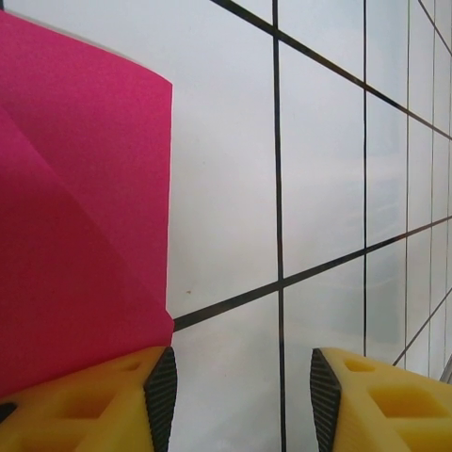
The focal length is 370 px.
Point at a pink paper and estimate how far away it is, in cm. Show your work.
Position in the image: (54, 126)
Opposite edges: (55, 33), (55, 376)
Size in the image = 376 − 33 = 343 px
True size ≈ 7.1 cm
Distance from the camera = focal length × true size / size in the image = 370 × 7.1 / 343 = 7.7 cm
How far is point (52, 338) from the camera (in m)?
0.076
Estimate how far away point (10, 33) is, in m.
0.070
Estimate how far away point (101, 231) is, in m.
0.086
